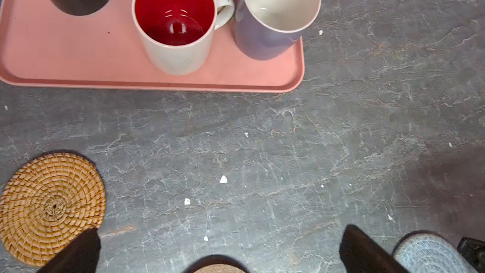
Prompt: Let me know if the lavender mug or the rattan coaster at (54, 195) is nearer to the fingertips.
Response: rattan coaster

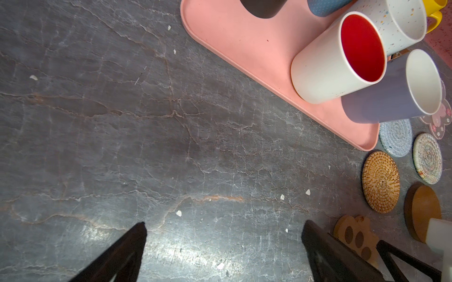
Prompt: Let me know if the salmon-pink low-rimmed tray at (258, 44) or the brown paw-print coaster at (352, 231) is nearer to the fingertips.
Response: salmon-pink low-rimmed tray

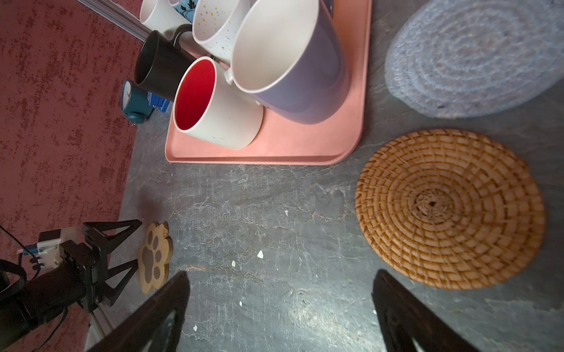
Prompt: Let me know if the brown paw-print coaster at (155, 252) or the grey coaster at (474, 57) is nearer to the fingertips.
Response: grey coaster

